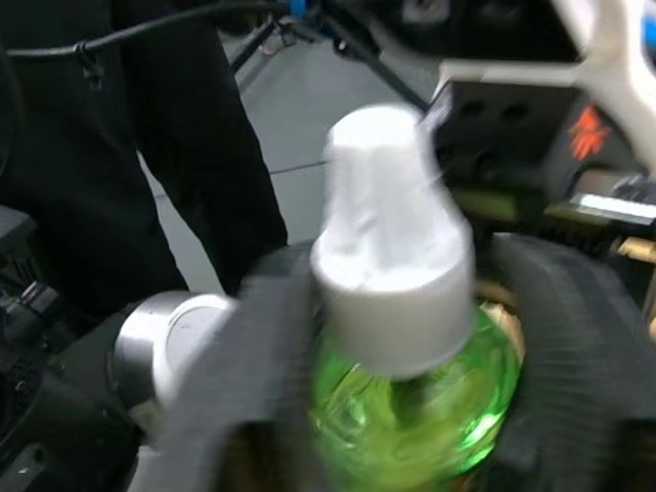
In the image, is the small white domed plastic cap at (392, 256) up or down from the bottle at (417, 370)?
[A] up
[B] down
[A]

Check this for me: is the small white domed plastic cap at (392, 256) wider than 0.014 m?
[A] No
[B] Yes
[B]

